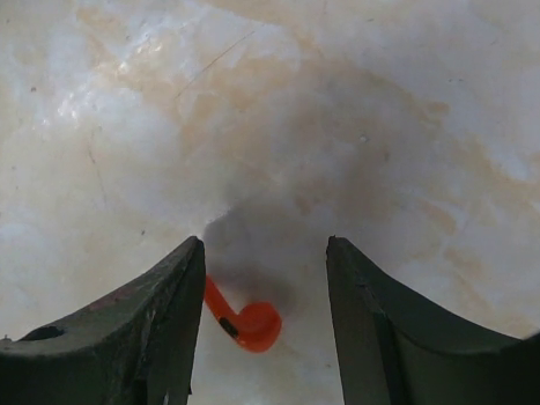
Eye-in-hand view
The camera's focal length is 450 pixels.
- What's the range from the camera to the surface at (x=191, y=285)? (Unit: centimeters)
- 12.1 centimeters
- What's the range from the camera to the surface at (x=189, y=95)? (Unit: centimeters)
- 15.2 centimeters
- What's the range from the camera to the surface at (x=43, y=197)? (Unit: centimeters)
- 16.1 centimeters
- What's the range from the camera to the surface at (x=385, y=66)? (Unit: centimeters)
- 14.5 centimeters
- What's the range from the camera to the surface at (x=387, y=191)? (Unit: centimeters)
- 14.9 centimeters
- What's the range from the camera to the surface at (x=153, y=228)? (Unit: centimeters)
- 15.8 centimeters
